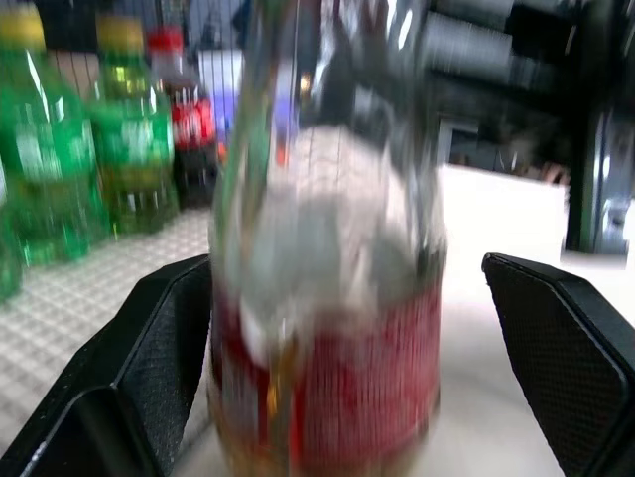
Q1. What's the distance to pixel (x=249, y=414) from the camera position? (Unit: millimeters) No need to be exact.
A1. 77 mm

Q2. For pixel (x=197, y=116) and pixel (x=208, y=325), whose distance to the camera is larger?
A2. pixel (x=197, y=116)

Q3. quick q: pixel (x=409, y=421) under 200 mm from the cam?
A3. yes

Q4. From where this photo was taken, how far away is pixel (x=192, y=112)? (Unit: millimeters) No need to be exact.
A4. 343 mm

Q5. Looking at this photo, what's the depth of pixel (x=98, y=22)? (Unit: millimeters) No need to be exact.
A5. 269 mm

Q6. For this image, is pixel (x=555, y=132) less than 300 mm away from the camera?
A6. yes

